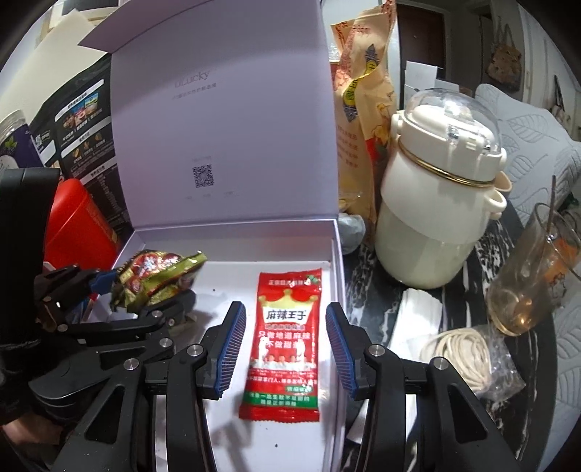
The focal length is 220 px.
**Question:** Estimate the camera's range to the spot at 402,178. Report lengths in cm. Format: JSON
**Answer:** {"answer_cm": 13}

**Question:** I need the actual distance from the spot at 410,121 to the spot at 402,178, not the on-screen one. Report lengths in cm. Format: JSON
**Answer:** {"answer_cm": 4}

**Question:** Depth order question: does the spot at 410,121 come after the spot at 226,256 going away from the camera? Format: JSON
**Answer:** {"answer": false}

